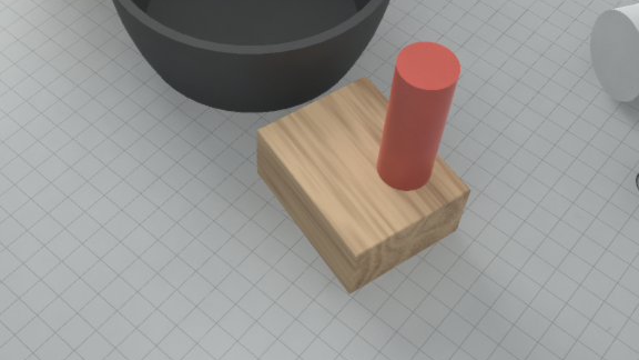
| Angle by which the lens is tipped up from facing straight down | 34° |
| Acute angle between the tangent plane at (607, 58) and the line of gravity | 0° |
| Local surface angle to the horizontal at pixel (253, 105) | 71° |
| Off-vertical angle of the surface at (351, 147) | 90° |
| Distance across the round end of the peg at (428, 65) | 2.3 cm |
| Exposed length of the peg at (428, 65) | 6.5 cm |
